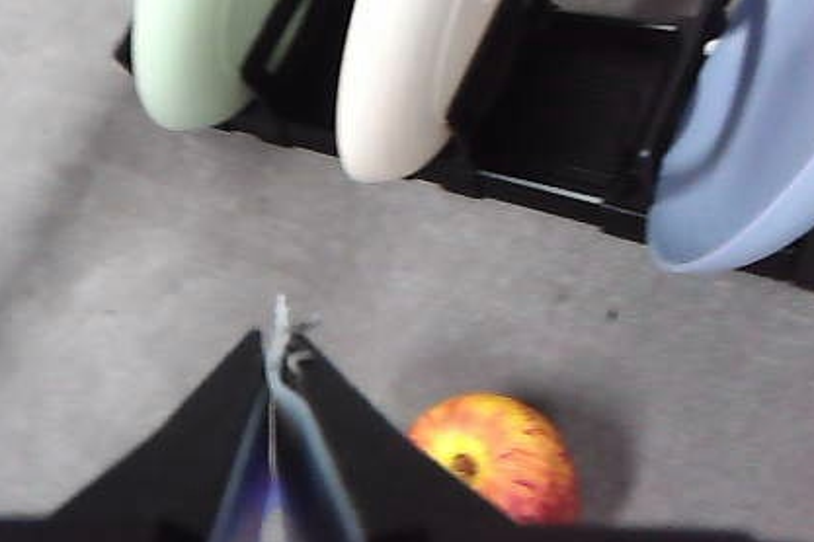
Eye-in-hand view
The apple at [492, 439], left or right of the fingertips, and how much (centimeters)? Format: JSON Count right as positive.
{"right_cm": 8.7}
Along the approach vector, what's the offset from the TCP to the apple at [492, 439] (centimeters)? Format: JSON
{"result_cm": 17.7}
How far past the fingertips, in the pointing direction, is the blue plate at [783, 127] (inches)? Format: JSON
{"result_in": 9.4}
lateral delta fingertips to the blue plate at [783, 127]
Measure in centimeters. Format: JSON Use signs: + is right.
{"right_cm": 21.3}
